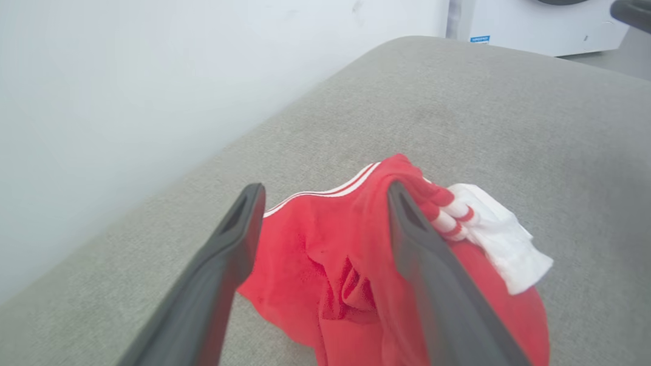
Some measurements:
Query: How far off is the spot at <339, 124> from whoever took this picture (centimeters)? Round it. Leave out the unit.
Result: 40
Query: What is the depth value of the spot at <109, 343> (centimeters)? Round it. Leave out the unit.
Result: 23
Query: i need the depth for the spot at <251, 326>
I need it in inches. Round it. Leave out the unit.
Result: 9
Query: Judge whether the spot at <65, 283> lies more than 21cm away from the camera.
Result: Yes.
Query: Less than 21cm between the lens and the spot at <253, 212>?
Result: Yes.
